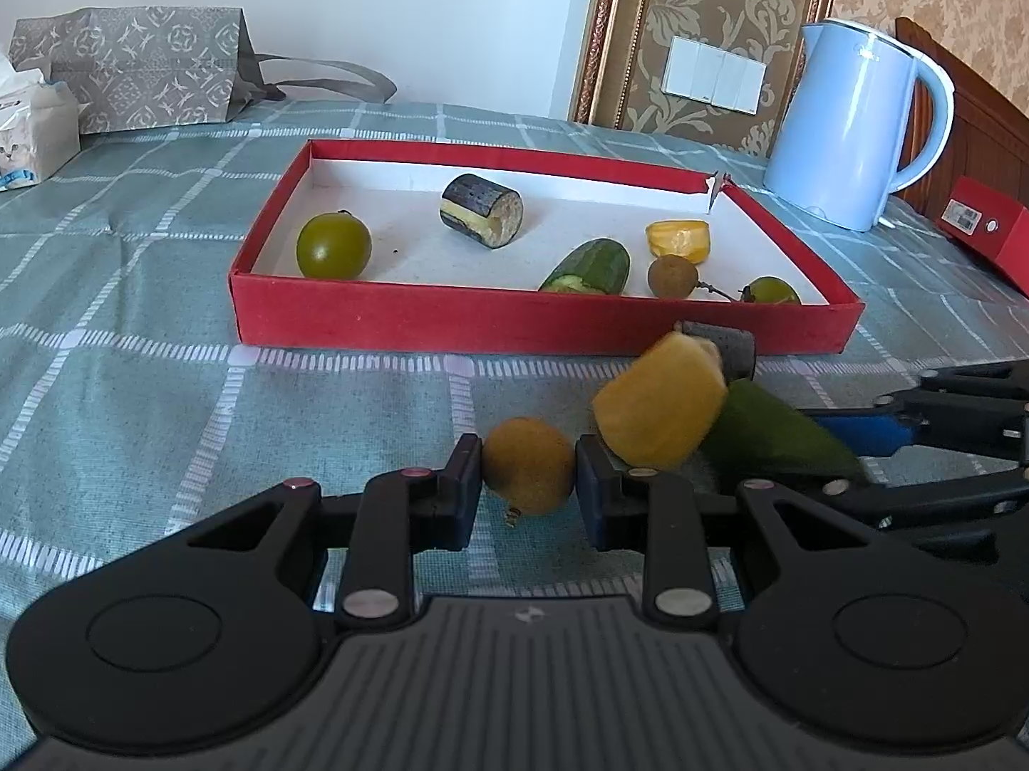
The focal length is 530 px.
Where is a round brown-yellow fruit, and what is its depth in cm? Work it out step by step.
Location: (529, 465)
Opposite edges: (516, 417), (543, 515)
Span in the image = sqrt((543 - 516)^2 + (515 - 417)^2) = 102 px
Real span: about 2.8 cm
Depth = focal length * real span / span in the image = 530 * 2.8 / 102 = 14.5 cm
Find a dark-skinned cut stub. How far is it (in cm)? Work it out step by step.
Location: (482, 211)
Opposite edges: (443, 190), (519, 228)
Span in the image = sqrt((519 - 443)^2 + (228 - 190)^2) = 85 px
Real span: about 4.9 cm
Depth = focal length * real span / span in the image = 530 * 4.9 / 85 = 30.6 cm
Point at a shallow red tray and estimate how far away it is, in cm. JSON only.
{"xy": [534, 323], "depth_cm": 21.3}
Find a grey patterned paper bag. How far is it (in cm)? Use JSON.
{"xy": [135, 67], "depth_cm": 37.1}
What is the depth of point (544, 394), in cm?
21.0
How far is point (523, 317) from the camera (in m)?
0.210
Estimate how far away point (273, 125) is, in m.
0.442
